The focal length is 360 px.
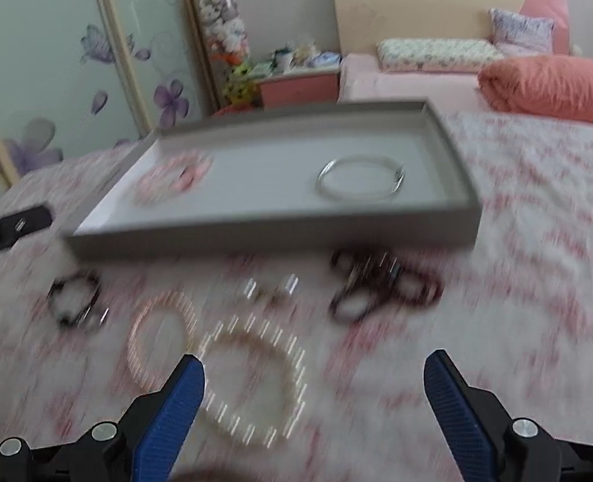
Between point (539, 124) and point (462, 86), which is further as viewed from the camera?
point (462, 86)

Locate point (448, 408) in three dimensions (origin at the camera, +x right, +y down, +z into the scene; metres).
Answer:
(0.041, 0.045, 0.083)

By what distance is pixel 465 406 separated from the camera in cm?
7.6

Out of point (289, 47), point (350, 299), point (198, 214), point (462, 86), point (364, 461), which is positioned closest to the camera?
point (364, 461)

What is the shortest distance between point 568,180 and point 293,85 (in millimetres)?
1813

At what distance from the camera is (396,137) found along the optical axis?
1.145 feet

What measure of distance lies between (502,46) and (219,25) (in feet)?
5.314

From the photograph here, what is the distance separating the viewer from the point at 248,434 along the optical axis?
5.78 inches

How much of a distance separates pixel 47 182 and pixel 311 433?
574mm

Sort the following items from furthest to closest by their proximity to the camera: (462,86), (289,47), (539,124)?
(289,47) → (462,86) → (539,124)

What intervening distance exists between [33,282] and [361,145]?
35.1 centimetres

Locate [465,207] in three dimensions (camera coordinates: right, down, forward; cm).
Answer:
(9.8, -2.1, 19.2)

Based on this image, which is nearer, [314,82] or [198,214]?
[198,214]

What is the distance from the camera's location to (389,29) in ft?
5.875

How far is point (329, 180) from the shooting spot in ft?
0.987

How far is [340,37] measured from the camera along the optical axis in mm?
1879

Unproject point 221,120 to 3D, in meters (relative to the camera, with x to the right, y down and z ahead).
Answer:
(-0.088, -0.141, 0.397)

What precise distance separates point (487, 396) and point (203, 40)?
243.9 centimetres

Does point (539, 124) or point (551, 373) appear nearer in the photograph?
point (551, 373)

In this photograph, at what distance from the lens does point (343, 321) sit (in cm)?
18.8

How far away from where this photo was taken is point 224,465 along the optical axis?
13.5cm

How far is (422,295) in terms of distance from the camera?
190mm

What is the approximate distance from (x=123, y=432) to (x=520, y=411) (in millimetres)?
158
